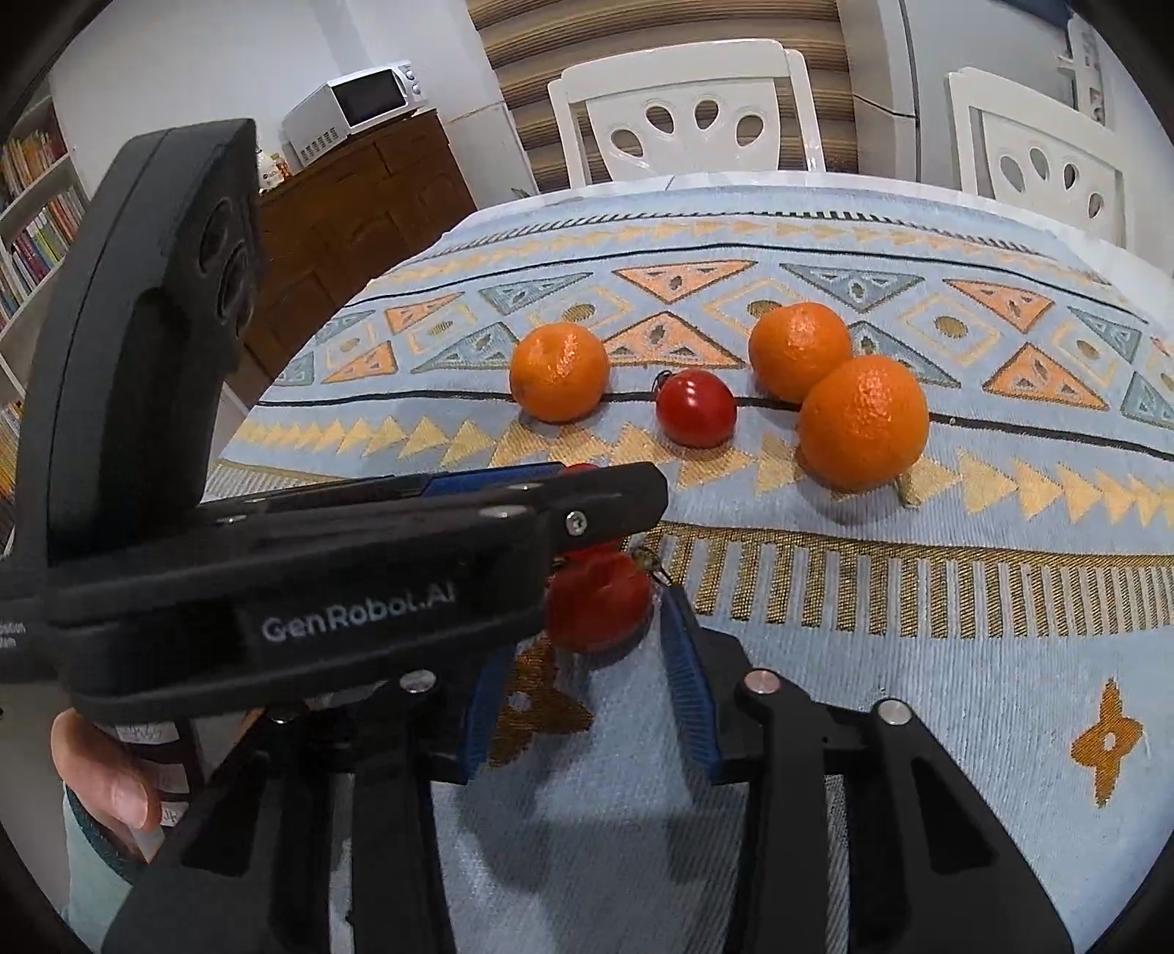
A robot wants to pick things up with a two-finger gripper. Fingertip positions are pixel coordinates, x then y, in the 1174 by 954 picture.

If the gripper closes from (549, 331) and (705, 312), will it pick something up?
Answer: No

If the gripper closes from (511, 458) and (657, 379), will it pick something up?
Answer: No

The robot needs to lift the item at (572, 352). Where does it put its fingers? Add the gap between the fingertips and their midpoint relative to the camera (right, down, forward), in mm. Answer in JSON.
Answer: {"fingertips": [[496, 416], [634, 360]], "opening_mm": 63, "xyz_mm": [-10, -41, 188]}

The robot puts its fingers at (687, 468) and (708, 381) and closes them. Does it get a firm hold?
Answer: Yes

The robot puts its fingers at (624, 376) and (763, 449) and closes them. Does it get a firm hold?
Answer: No

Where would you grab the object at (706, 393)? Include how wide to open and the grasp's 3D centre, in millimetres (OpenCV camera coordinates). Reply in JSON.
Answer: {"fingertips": [[638, 409], [765, 429]], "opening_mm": 49, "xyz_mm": [41, -24, 161]}

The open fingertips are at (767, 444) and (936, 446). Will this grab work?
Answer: Yes

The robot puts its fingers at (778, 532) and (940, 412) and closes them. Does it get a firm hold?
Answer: Yes

